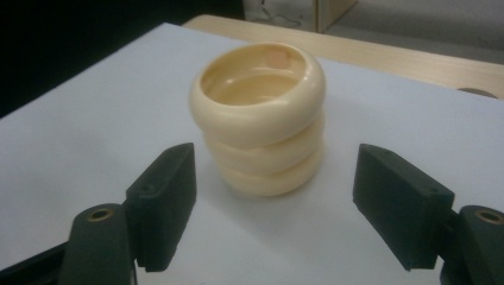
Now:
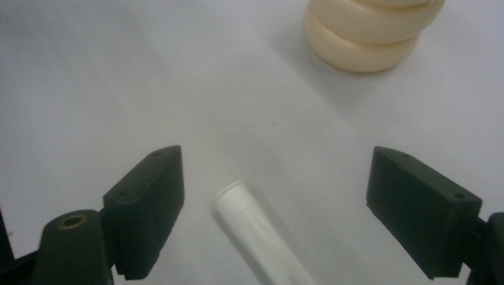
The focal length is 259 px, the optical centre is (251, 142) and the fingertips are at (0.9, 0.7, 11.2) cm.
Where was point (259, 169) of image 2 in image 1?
out of view
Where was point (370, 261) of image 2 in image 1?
out of view
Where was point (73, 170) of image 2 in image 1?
out of view
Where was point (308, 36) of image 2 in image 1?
[225, 178]
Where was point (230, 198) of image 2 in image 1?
out of view
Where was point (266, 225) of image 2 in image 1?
out of view
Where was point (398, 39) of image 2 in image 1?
[299, 160]
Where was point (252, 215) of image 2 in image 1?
out of view
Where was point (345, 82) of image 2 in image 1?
[273, 206]
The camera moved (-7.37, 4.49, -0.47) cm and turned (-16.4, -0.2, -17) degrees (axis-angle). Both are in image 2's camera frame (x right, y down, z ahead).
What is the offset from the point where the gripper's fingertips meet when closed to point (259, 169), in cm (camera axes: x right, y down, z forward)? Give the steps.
Match in image 1: out of view, so can't triangulate
Depth by eye ≈ 19.8 cm
Right of the camera = (x − centre x) × depth / focal length = (259 − 251) × 19.8 / 259 = 0.6 cm
Down from the camera = (y − centre y) × depth / focal length = (169 − 142) × 19.8 / 259 = 2.1 cm
Offset = (right, down, depth) − fingertips = (0.6, 2.1, 19.8) − (0.9, 0.7, 11.2) = (-0.3, 1.4, 8.6) cm
If I closed now, would that point be between the fingertips? no
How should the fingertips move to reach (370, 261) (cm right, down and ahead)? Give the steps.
Match in image 1: out of view, so can't triangulate
Depth by eye ≈ 16.8 cm
Right of the camera = (x − centre x) × depth / focal length = (370 − 251) × 16.8 / 259 = 7.7 cm
Down from the camera = (y − centre y) × depth / focal length = (261 − 142) × 16.8 / 259 = 7.7 cm
Offset = (right, down, depth) − fingertips = (7.7, 7.7, 16.8) − (0.9, 0.7, 11.2) = (6.8, 7.0, 5.6) cm
If I closed now, would that point be between the fingertips? no
